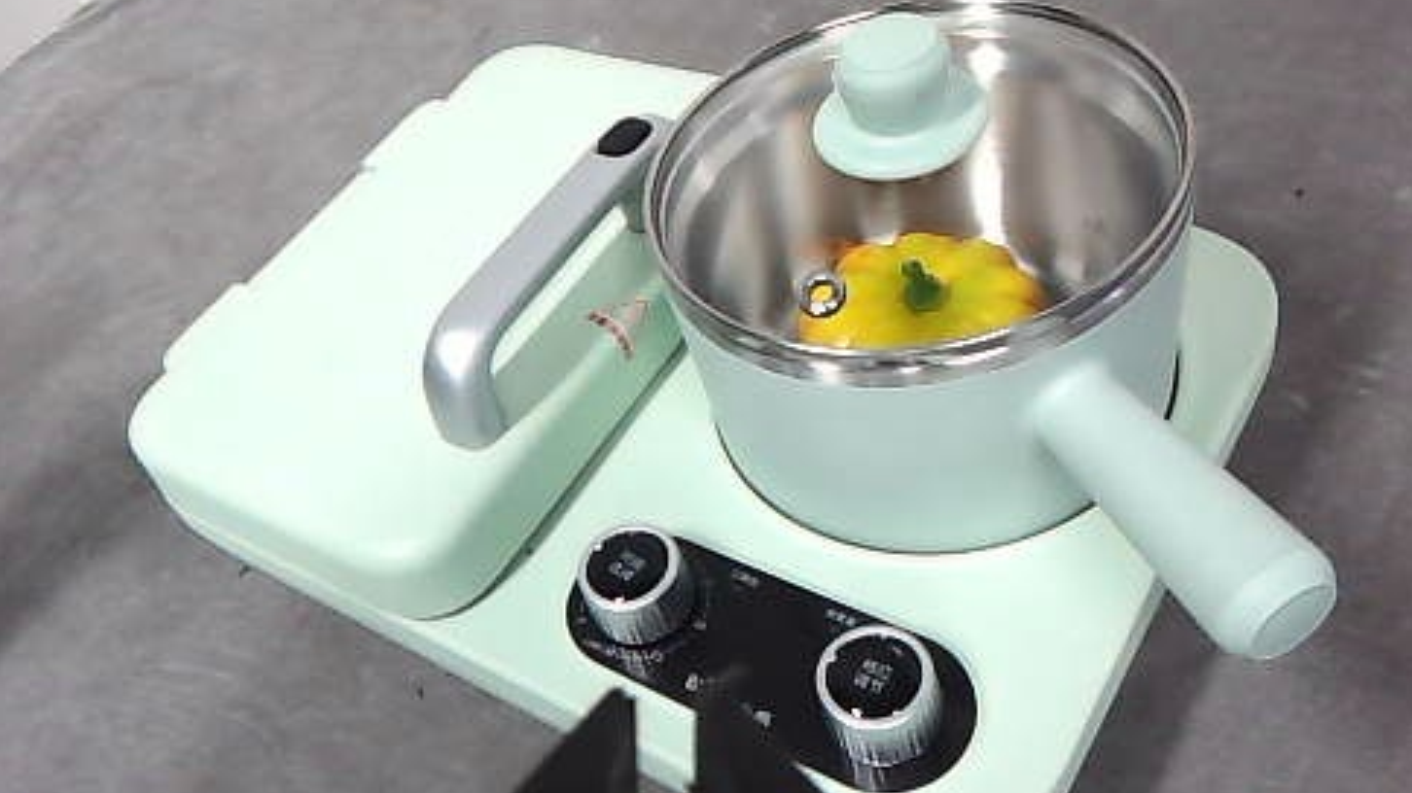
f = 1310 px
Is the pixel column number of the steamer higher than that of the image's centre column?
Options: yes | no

yes

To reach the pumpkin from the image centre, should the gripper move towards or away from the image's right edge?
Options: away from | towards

towards

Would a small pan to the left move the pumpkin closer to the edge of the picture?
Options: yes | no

yes

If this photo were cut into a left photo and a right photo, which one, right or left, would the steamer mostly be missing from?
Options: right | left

left

